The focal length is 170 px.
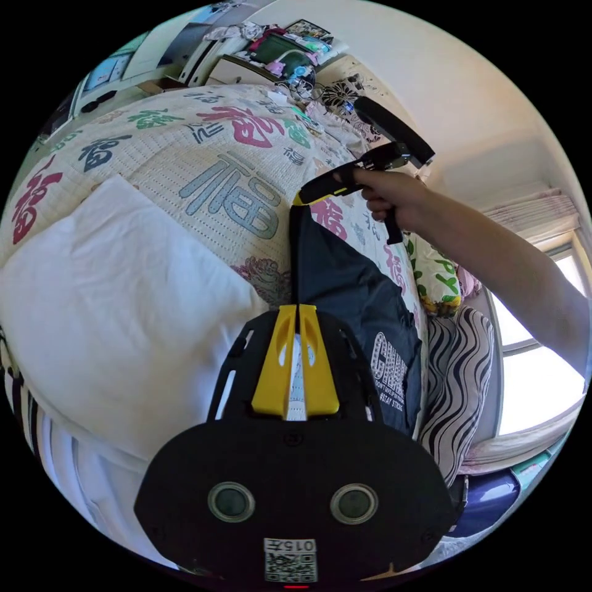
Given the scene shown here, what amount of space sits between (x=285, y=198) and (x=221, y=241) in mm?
177

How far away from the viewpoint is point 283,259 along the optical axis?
0.859ft

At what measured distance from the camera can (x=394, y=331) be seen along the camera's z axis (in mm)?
468

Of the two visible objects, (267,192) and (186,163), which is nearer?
(186,163)

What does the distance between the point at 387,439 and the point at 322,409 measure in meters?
0.03

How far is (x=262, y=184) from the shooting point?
10.63 inches

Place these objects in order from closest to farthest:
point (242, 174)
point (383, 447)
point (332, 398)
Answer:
point (383, 447), point (332, 398), point (242, 174)

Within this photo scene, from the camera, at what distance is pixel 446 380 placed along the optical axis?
2.238ft

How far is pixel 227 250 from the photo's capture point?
0.20m

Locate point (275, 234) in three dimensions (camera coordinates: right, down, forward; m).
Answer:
(-0.039, -0.107, 0.263)

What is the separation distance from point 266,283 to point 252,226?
0.09 m

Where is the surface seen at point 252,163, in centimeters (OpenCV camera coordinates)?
(-9.2, -27.1, 26.5)

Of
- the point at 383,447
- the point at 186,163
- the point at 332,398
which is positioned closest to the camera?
the point at 383,447

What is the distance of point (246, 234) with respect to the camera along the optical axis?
0.23m

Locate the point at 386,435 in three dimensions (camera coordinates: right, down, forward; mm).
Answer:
(30, 46, 44)

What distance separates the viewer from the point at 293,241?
0.27 metres

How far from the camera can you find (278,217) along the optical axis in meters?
0.28

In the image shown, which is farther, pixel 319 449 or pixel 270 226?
pixel 270 226

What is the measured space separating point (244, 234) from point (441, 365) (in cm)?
128.1

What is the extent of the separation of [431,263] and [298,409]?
3.924ft

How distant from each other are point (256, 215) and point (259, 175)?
107 millimetres

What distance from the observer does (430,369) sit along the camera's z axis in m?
0.90

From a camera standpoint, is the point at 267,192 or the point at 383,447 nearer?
the point at 383,447
